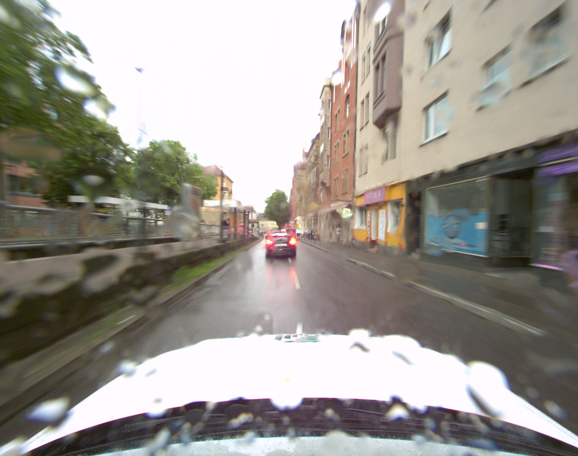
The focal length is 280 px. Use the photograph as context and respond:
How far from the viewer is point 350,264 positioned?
42.7 ft

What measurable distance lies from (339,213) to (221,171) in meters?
14.7

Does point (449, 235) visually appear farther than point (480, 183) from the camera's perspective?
Yes

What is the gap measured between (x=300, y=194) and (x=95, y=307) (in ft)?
195

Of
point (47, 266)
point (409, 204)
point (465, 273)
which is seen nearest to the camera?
point (47, 266)

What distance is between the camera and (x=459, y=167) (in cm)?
910

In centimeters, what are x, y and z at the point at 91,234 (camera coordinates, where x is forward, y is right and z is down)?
(1939, -1363, 48)

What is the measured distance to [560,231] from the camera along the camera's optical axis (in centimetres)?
615

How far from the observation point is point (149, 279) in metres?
5.98

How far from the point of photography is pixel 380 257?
550 inches

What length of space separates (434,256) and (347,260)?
14.1 feet

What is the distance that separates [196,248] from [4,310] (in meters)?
7.71

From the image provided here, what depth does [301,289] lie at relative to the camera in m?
7.44

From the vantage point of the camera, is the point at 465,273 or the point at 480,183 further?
the point at 480,183

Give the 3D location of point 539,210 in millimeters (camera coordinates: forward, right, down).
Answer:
(6397, 5881, -398)

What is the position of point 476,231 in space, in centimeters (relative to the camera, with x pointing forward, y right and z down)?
(844, 577, 10)

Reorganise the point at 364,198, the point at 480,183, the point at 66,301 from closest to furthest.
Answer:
1. the point at 66,301
2. the point at 480,183
3. the point at 364,198

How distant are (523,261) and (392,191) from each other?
280 inches

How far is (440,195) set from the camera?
1148 centimetres

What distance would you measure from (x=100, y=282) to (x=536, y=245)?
29.5 feet

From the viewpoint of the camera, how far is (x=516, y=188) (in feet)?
32.9

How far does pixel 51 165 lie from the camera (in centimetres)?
2541

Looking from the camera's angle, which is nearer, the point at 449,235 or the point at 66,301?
the point at 66,301
